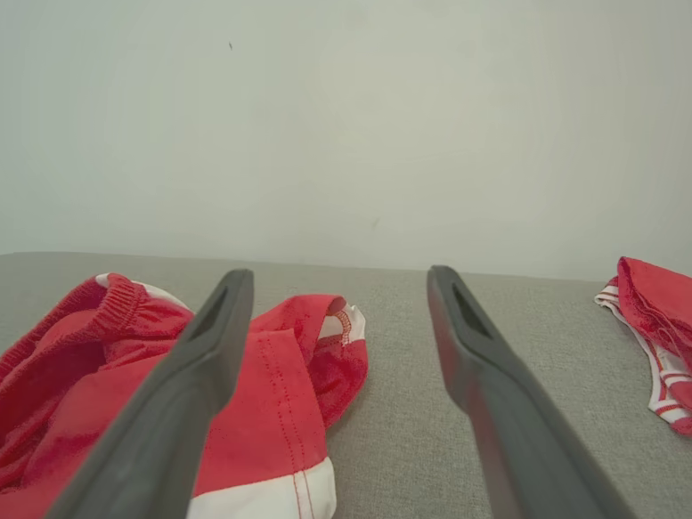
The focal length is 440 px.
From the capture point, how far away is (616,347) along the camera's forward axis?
31.2 centimetres

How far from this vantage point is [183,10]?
1.877 ft

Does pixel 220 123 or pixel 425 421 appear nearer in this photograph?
pixel 425 421

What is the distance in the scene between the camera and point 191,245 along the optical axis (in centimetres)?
70.6

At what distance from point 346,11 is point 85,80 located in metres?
0.406

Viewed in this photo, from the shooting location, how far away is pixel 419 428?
254 mm

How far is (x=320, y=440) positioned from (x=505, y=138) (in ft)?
1.496

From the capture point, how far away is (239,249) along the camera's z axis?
68.4 cm

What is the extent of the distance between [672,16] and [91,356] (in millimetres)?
617

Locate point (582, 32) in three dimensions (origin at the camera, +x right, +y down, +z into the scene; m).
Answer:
(0.262, -0.251, 0.469)

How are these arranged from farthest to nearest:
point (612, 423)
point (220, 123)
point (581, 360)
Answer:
point (220, 123) → point (581, 360) → point (612, 423)

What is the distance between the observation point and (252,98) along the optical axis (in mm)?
590

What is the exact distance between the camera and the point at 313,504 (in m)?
0.180

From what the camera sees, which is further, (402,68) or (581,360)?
(402,68)

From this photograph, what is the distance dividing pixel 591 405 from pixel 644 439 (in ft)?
0.107

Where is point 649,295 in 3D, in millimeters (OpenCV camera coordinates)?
(239, 28, 330)

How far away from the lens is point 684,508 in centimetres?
19.8

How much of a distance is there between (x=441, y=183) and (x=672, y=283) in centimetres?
29.3

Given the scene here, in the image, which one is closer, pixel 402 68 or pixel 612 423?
pixel 612 423

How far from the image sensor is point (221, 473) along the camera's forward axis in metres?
0.185

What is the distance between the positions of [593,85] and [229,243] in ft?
1.759

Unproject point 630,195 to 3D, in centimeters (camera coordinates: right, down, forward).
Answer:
(34.6, -7.9, 51.4)

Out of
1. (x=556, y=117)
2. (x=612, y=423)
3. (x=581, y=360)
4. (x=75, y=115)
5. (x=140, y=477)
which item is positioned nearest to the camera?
(x=140, y=477)
